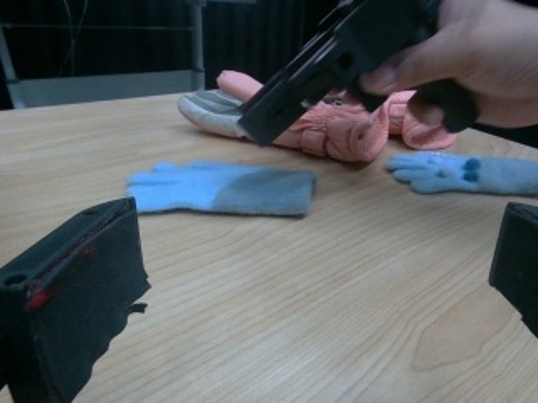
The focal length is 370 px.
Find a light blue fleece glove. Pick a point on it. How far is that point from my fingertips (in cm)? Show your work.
Where the fingertips would meet: at (313, 226), depth: about 11.4 cm
Light blue fleece glove: at (209, 187), depth: about 26.8 cm
Ahead = object depth - fingertip depth = 26.8 - 11.4 = 15.4 cm
Right of the fingertips: about -6.3 cm
Down from the fingertips: about -1.8 cm
Straight-line distance = sqrt(ahead^2 + right^2 + down^2) = sqrt(15.4^2 + (-6.3)^2 + (-1.8)^2) = 16.7 cm
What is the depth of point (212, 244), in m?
0.22
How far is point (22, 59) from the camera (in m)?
1.44
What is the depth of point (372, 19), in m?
0.18
